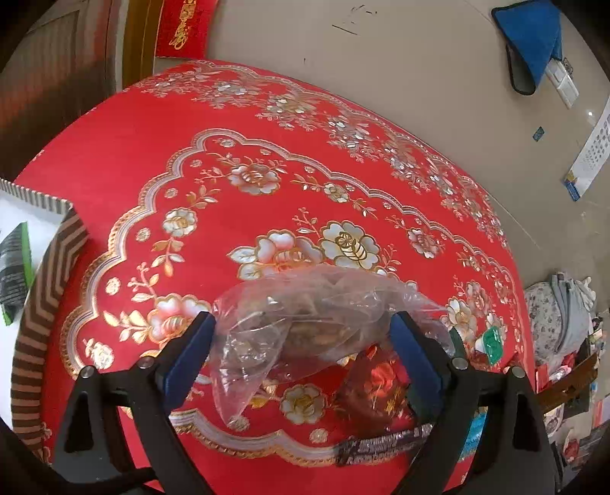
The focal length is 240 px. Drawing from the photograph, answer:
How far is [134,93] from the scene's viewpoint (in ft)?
0.754

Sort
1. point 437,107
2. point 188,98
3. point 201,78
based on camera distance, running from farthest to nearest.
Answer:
point 437,107 → point 201,78 → point 188,98

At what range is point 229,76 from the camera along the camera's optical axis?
12.97 inches

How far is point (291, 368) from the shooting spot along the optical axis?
118 millimetres

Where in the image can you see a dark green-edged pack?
(13, 262)

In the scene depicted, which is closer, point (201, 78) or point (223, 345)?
point (223, 345)

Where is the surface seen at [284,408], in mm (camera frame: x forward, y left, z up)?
(119, 10, -96)

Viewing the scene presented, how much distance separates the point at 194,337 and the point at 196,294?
0.191 feet

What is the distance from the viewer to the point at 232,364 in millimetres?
94

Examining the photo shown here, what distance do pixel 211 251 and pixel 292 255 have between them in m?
0.060

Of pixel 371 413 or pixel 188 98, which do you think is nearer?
pixel 371 413

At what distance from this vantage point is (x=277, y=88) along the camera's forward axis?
0.349m

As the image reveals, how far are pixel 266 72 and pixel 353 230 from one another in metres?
0.416

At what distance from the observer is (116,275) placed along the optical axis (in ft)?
0.398

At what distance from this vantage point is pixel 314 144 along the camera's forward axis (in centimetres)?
27.4

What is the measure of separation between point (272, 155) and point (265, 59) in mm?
355

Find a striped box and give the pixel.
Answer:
(42,289)

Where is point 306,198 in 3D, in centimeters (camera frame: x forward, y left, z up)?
(21.5, -0.5, 4.9)

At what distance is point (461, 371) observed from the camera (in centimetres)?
6.1
